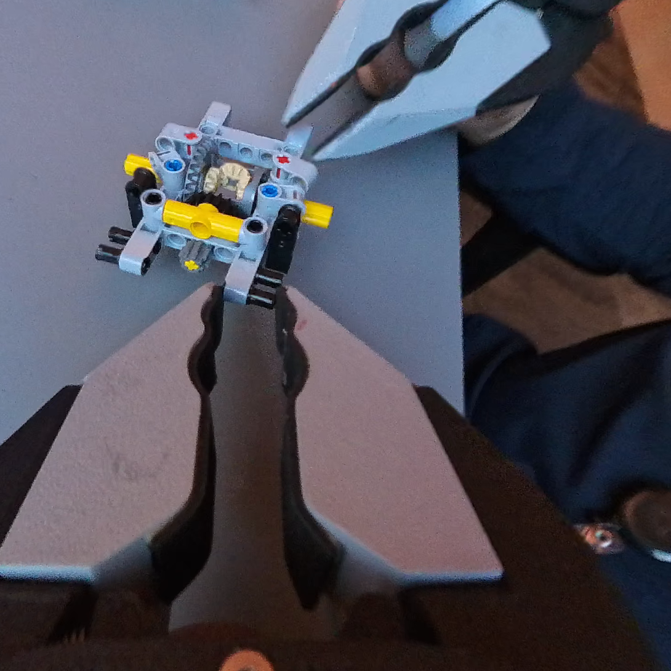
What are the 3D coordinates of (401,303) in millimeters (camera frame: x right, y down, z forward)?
(28, -15, 248)

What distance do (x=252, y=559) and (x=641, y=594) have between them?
0.184 meters

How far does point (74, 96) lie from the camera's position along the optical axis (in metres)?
0.177

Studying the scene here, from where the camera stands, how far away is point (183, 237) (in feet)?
0.502

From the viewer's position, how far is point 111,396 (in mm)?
86

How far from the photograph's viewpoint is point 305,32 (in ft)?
0.941

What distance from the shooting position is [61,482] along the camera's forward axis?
0.069 m

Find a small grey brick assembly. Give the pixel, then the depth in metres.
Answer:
(217, 201), 0.153 metres

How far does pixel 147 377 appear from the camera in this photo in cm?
9.2

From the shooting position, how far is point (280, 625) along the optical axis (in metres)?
0.154

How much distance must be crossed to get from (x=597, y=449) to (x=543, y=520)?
0.219 metres

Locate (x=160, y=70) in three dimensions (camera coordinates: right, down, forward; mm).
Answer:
(-79, -117, 209)

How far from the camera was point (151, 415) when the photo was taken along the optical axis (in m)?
0.084
